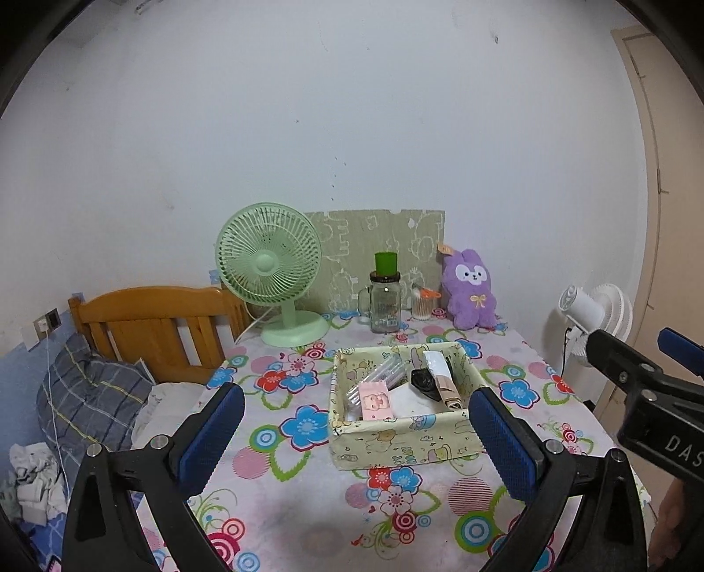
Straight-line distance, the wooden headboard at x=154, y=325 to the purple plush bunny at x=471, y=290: 991 mm.
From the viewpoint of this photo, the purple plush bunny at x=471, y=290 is 632 mm away.
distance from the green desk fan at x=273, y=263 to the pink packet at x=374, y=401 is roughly 307 mm
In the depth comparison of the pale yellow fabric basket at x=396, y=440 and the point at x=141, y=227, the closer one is the pale yellow fabric basket at x=396, y=440.
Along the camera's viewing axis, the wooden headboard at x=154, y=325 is 743 mm out.
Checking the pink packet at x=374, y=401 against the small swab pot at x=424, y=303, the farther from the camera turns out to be the small swab pot.
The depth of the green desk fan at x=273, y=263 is 485 mm.
